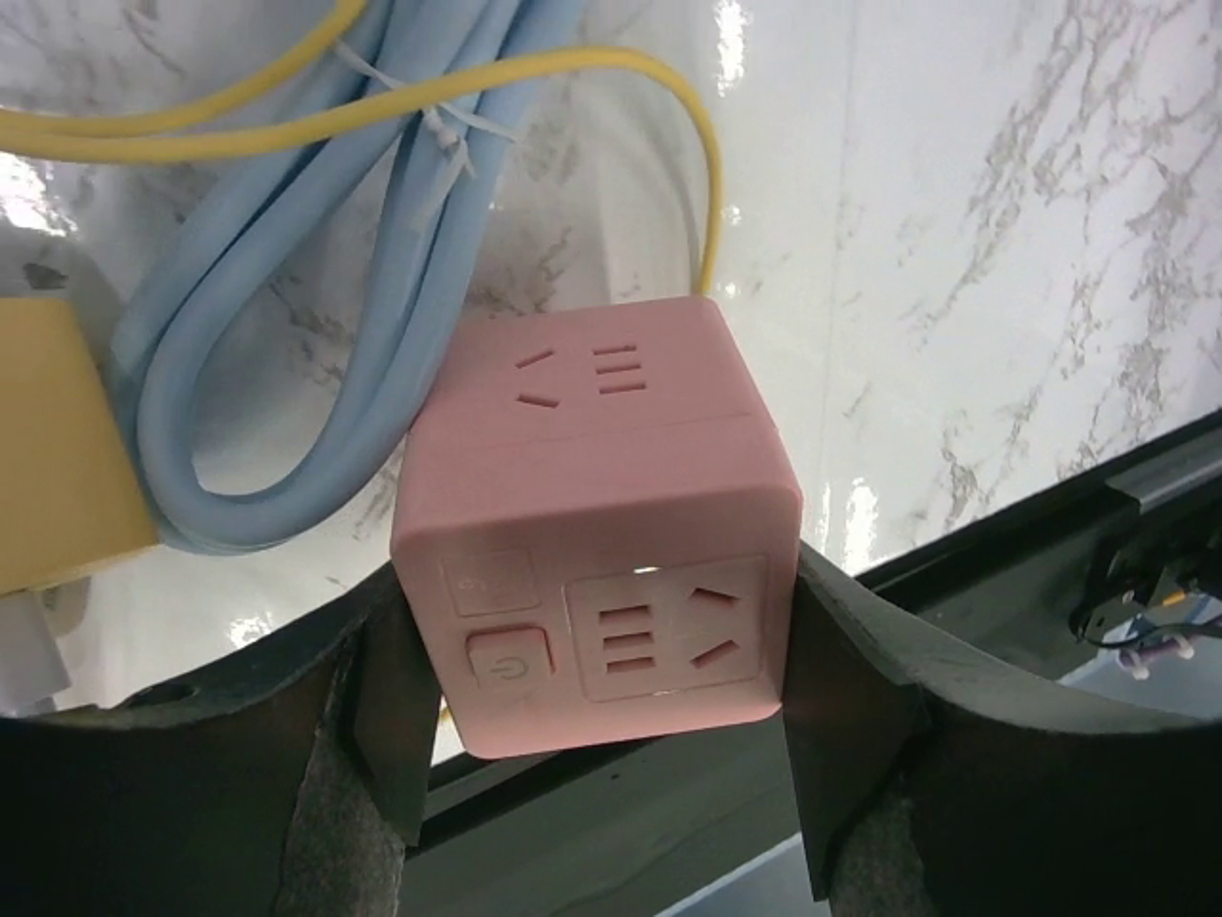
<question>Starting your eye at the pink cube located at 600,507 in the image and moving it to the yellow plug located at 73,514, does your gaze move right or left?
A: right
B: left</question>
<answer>B: left</answer>
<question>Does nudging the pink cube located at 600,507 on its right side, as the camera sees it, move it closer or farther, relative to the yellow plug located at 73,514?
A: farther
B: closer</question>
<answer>B: closer</answer>
